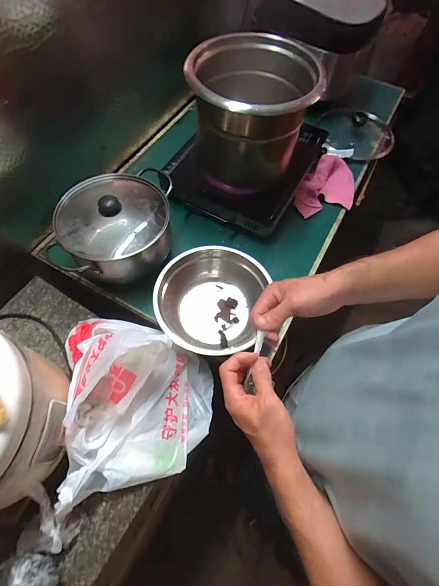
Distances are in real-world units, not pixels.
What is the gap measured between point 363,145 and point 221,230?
2.136 ft

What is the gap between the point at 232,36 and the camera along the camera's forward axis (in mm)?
660

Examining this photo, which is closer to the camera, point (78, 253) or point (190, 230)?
point (78, 253)

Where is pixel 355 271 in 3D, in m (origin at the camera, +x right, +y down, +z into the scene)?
(0.173, -0.027, 0.394)

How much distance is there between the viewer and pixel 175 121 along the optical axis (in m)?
1.020

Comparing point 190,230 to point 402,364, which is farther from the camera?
point 190,230

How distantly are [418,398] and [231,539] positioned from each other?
119.0 centimetres

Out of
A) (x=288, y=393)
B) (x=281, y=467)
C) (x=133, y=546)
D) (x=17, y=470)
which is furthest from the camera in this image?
(x=133, y=546)

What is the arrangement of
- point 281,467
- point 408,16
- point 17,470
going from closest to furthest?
point 281,467 → point 17,470 → point 408,16

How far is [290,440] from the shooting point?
0.351m

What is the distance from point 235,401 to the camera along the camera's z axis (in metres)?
0.367

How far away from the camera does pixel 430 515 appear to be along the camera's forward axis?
19.5 centimetres

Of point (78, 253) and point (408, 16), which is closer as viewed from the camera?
point (78, 253)

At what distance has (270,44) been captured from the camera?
67.4 centimetres

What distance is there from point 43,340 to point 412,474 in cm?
64.5

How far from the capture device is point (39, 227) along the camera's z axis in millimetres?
718

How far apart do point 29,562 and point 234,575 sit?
0.911 meters

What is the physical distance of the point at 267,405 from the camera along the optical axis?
355mm

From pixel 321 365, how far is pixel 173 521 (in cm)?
103.8

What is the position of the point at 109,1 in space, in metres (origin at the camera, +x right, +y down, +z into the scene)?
(-0.259, -0.681, 0.724)

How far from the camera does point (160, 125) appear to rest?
0.977 meters

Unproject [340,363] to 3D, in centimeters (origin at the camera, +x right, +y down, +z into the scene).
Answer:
(15.2, 9.0, 38.8)

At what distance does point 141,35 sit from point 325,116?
619mm
